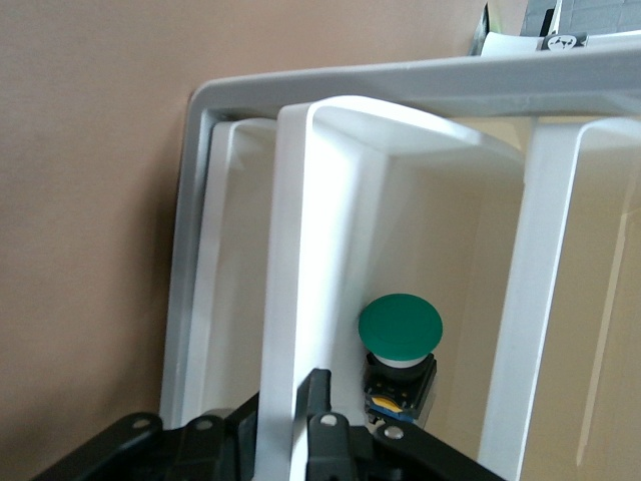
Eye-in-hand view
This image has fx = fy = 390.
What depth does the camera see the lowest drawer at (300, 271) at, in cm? It's roughly 12.1 cm from the lens.
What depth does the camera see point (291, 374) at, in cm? It's roughly 12.4 cm from the lens.
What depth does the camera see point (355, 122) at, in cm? It's roughly 13.2 cm from the lens.
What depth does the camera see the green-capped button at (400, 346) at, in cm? It's roughly 18.3 cm from the lens.
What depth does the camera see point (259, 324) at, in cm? It's roughly 21.0 cm from the lens.
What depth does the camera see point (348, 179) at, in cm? It's roughly 15.1 cm from the lens.
